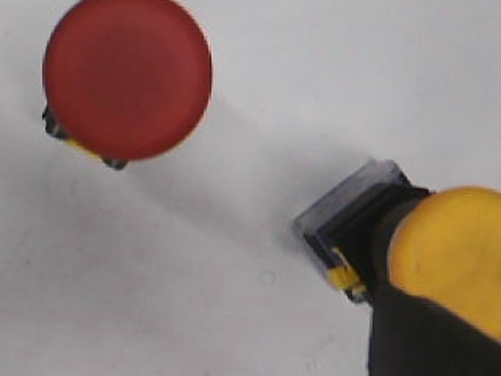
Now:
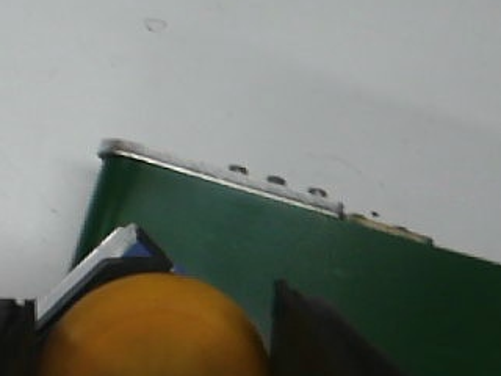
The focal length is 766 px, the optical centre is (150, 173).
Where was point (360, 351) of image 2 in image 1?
on the gripper
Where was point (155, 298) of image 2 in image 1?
moved
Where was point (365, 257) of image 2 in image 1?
out of view
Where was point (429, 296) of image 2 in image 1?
out of view
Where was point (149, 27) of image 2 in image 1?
out of view
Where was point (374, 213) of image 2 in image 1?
out of view
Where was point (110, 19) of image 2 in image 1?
out of view
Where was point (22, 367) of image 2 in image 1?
on the gripper
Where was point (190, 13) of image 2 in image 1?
out of view
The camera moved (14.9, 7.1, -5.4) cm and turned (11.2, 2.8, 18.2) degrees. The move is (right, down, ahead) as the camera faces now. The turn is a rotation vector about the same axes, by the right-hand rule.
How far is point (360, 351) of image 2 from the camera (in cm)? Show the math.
Same point in image 1: it moves with the camera, so can't triangulate
Depth by eye ≈ 10.2 cm
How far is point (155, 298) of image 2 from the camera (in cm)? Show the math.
Same point in image 1: it moved, so can't triangulate
Depth by eye ≈ 11.9 cm
